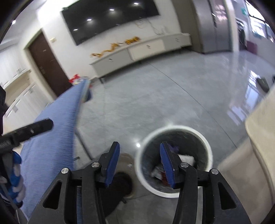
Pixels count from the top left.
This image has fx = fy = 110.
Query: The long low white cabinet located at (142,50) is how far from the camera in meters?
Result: 1.43 m.
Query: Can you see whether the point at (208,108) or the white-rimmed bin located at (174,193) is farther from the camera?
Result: The point at (208,108).
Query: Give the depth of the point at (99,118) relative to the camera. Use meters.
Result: 0.99 m.
